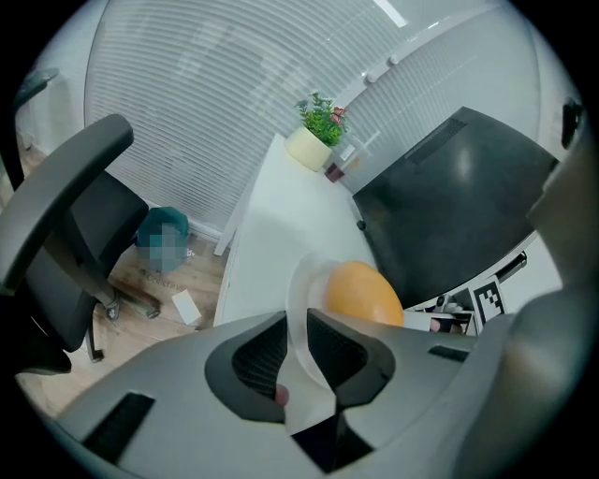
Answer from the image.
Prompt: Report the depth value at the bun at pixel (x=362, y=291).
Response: 113 millimeters

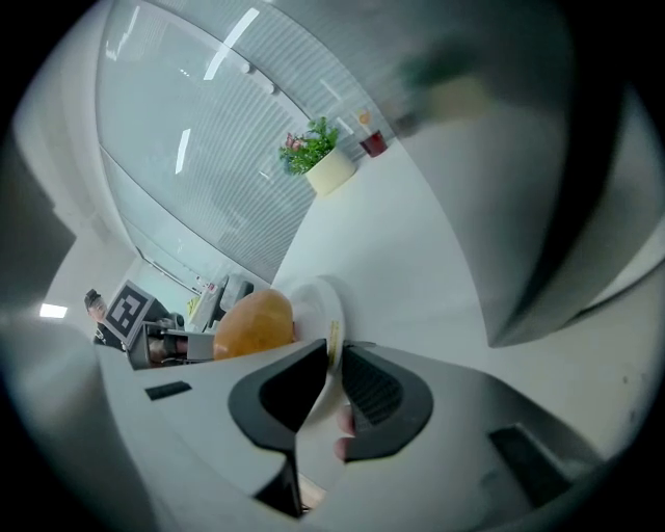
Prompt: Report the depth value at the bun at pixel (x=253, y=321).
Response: 119 millimeters

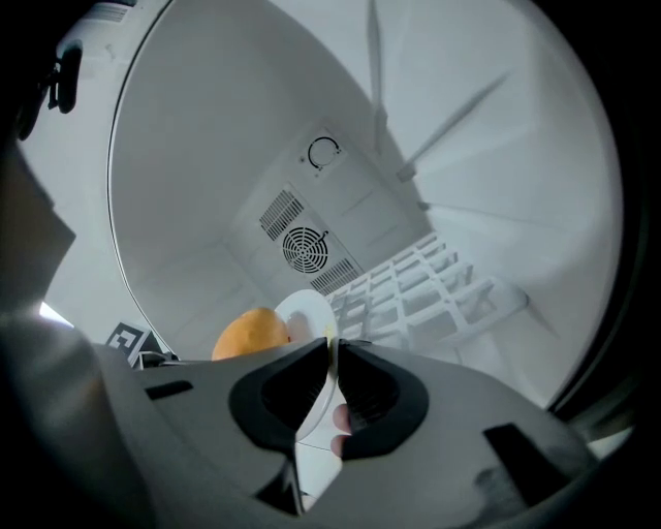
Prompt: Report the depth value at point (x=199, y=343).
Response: 194 millimeters

